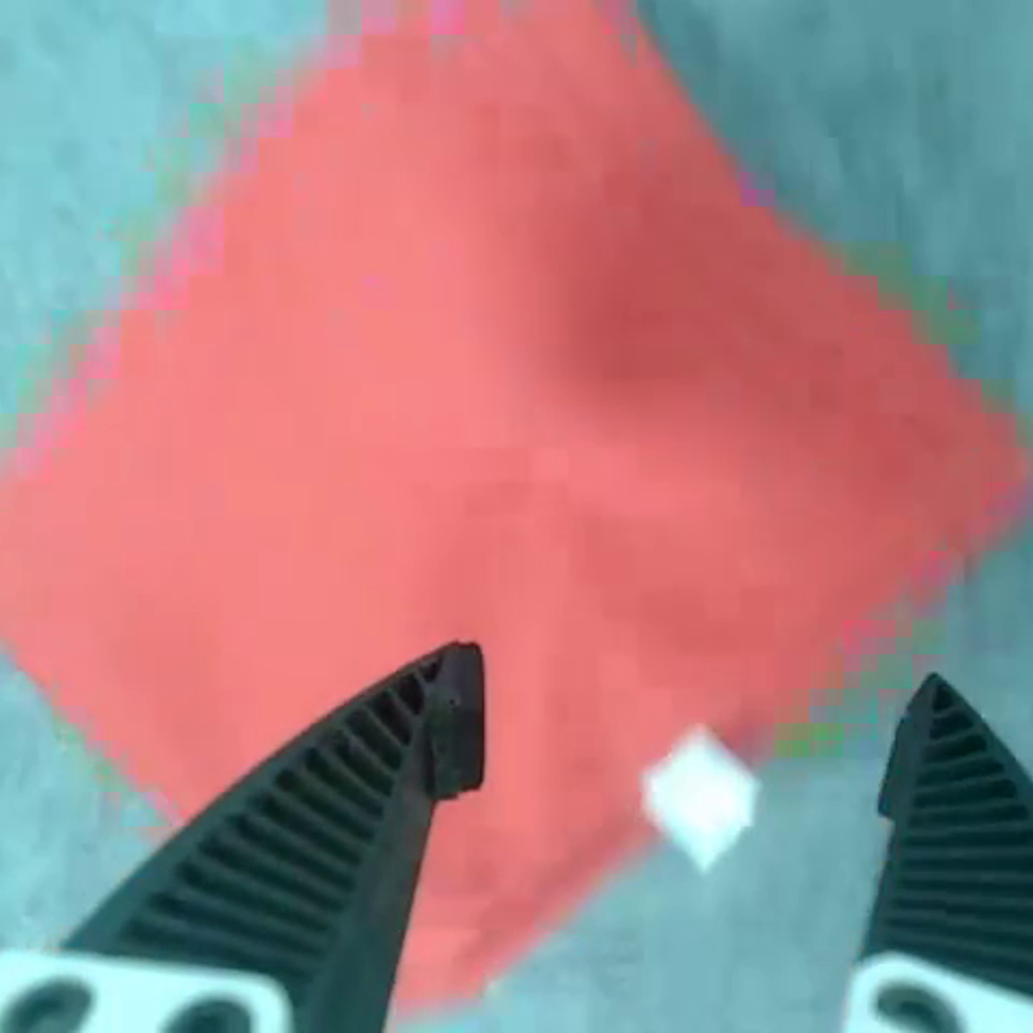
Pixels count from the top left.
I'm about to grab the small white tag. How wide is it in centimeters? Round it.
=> 2 centimetres
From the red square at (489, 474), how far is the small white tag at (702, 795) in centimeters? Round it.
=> 8 centimetres
